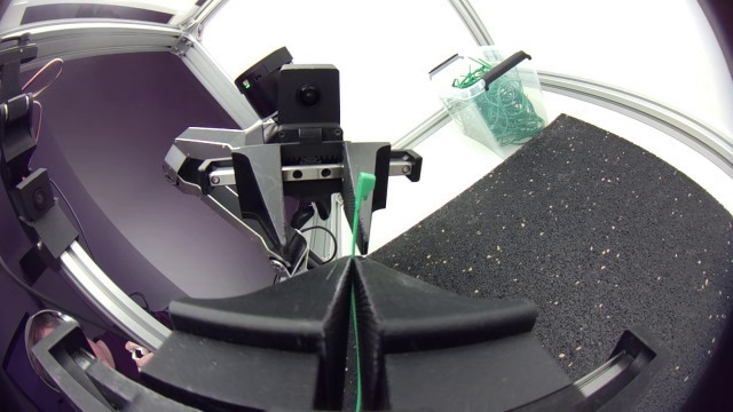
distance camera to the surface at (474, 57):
22.0 inches
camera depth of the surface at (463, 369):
1.4 inches
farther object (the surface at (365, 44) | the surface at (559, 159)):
The surface at (365, 44)
